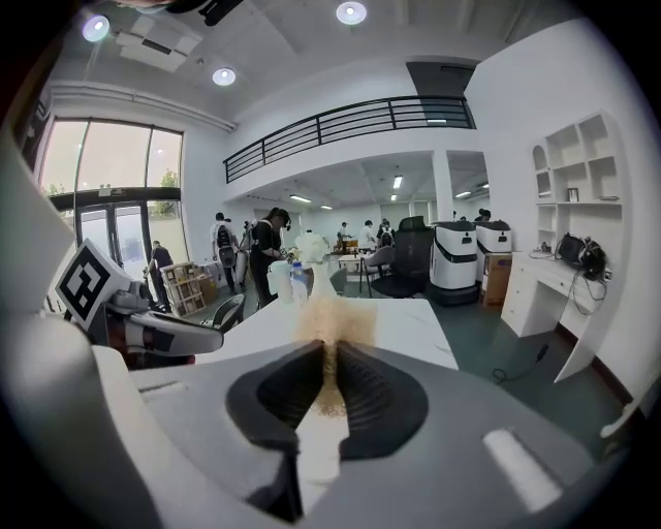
Prompt: If you measured from the camera, would pixel (x=188, y=263) or the sponge @ (x=336, y=322) be closer?
Response: the sponge @ (x=336, y=322)

Prompt: From the camera, how far is pixel (x=336, y=312)?
Response: 0.11m

Prompt: which one is more distant pixel (x=452, y=179) or pixel (x=191, y=215)
Response: pixel (x=452, y=179)

Prompt: Report the depth difference of pixel (x=318, y=173) with respect to pixel (x=350, y=125).
Response: 0.80m

Prompt: Straight-line distance, pixel (x=336, y=312) to pixel (x=188, y=263)?
Response: 3.22m

